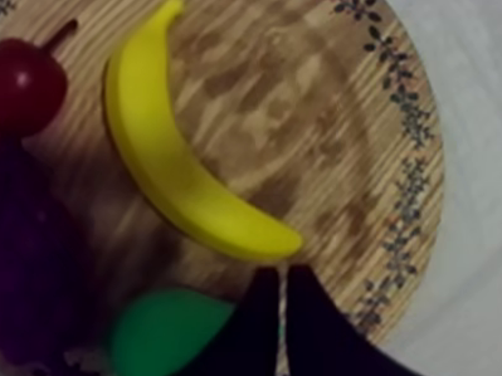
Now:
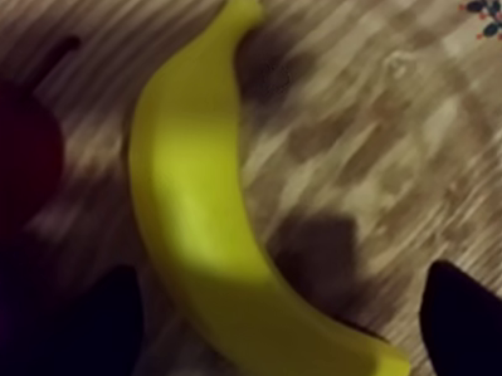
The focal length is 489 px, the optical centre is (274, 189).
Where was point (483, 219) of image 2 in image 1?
[351, 138]
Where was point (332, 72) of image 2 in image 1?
[231, 42]
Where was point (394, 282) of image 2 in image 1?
[286, 182]
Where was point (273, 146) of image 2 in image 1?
[194, 88]
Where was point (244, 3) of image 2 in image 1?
[172, 2]
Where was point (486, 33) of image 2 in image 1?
[336, 10]
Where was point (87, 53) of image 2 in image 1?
[81, 36]
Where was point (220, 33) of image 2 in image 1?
[159, 19]
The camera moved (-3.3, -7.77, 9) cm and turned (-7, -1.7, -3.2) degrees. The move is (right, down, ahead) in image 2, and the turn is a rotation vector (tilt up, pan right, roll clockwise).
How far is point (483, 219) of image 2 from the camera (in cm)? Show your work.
In image 1: (351, 138)
Lens distortion: too large to triangulate
Depth by eye ~ 19.7 cm
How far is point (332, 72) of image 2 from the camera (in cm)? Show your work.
In image 1: (231, 42)
Lens distortion: too large to triangulate
Depth by eye ~ 17.5 cm
